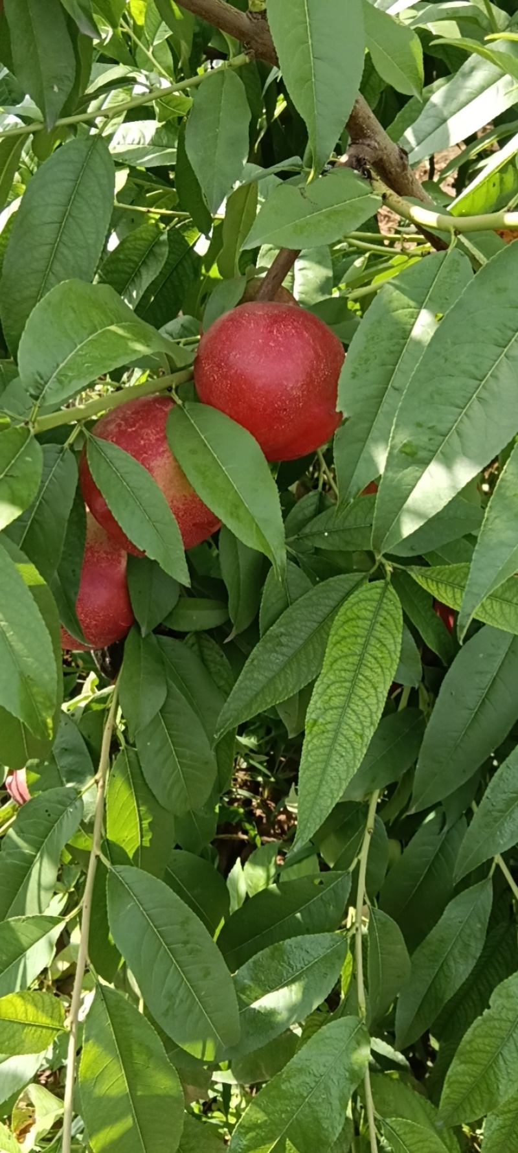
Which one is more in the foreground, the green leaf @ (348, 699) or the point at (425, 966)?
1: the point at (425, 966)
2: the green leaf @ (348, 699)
2

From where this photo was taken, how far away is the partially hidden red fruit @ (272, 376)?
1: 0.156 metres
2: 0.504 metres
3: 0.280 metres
2

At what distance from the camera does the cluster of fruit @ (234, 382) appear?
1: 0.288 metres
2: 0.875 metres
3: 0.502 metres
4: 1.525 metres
3

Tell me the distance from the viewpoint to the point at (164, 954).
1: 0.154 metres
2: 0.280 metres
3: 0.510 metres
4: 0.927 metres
3

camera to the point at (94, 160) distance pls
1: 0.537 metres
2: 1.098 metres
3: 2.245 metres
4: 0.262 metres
1

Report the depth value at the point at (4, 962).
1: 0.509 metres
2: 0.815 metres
1

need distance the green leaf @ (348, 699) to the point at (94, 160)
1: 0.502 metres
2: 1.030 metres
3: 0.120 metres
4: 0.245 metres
4

